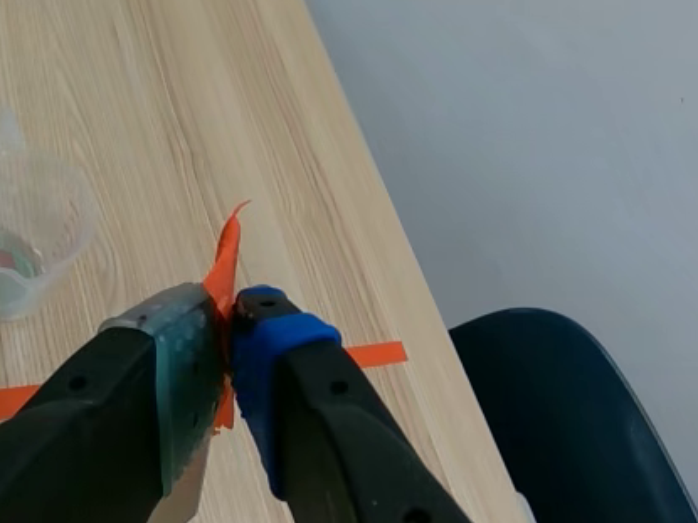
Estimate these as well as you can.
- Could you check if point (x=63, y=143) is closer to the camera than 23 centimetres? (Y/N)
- N.
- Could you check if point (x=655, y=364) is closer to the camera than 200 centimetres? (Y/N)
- Y.
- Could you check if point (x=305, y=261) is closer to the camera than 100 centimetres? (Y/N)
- Y.
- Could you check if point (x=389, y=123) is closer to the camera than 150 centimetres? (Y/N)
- Y.
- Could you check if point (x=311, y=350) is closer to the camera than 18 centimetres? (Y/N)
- Y.
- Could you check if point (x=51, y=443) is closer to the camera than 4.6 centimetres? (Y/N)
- N.
